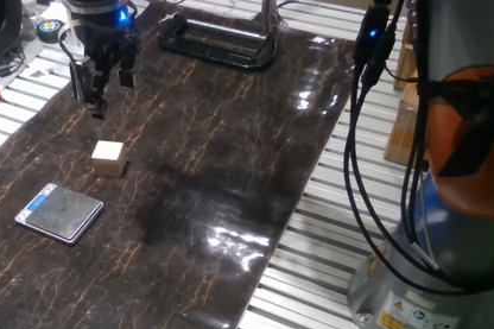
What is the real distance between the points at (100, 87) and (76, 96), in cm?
3.7
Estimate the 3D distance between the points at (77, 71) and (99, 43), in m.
0.048
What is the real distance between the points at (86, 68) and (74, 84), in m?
0.036
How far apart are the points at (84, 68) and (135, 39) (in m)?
0.131
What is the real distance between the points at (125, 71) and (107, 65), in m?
0.088
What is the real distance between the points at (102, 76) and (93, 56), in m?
0.033
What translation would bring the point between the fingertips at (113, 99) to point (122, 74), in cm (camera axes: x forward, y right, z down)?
1.3, 1.3, -4.2
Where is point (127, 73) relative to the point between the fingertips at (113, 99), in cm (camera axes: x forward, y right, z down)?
0.7, 2.1, -4.2
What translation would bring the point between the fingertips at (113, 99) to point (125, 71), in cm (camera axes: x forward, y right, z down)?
0.7, 1.8, -4.4
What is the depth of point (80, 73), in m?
0.736
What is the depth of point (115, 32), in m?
0.728
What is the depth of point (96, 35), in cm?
72.2
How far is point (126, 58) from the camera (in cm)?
81.3
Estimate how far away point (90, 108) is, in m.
0.798
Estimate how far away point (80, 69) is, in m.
0.731
